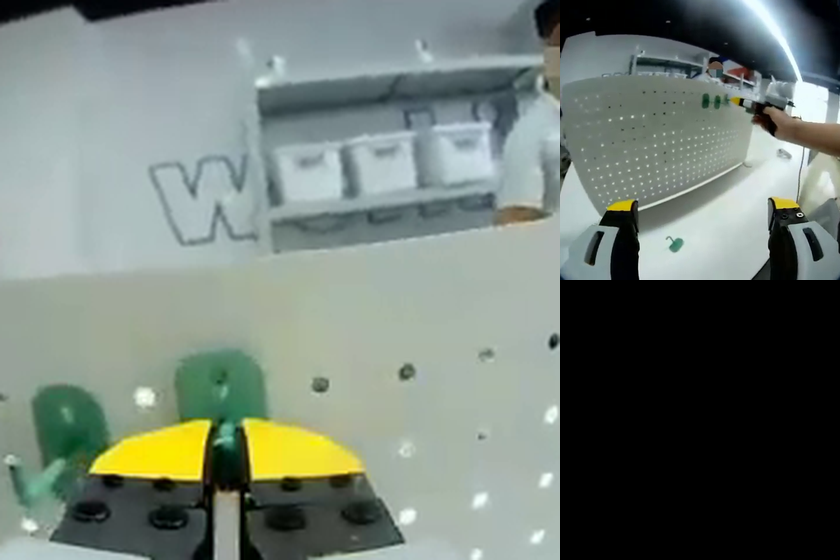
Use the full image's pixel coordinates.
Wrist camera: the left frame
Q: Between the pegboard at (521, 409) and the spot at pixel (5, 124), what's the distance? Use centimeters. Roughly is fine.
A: Best guess: 298 centimeters.
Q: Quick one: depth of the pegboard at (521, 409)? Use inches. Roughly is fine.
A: 6 inches or so.
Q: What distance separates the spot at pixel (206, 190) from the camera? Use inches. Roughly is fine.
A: About 105 inches.
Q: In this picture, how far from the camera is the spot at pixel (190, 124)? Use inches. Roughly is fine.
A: About 104 inches.
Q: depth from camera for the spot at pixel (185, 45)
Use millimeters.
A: About 2620 millimeters.
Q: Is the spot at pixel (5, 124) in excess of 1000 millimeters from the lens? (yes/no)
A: yes
